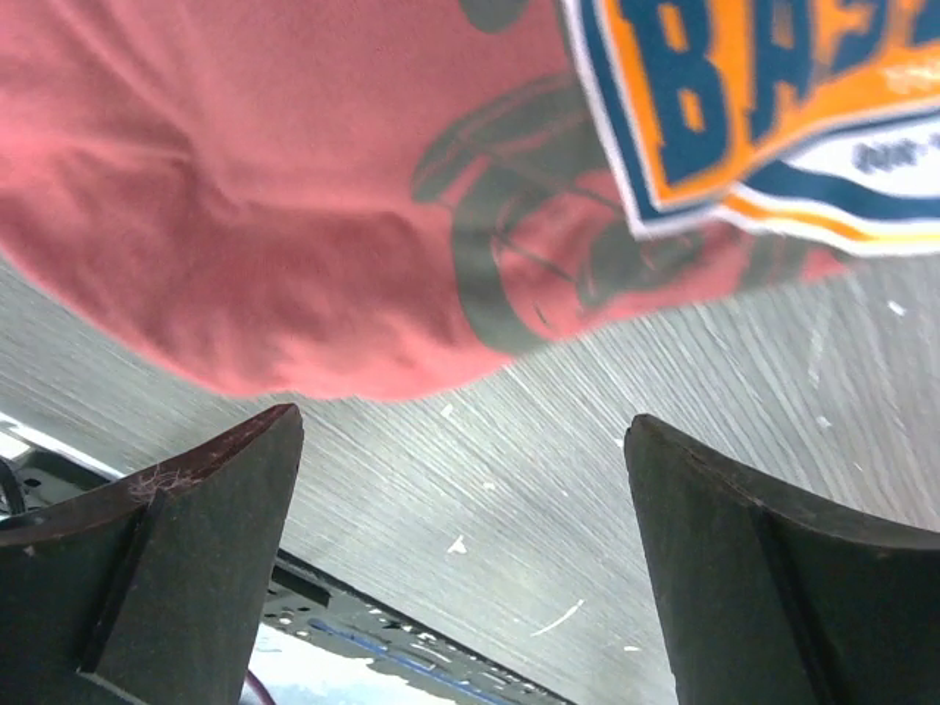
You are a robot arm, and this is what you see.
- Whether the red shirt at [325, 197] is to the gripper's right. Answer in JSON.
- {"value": false}
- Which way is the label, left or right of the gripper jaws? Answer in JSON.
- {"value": "right"}
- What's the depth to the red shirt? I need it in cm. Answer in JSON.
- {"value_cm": 12.1}
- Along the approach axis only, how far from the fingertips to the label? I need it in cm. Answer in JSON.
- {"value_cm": 2.4}
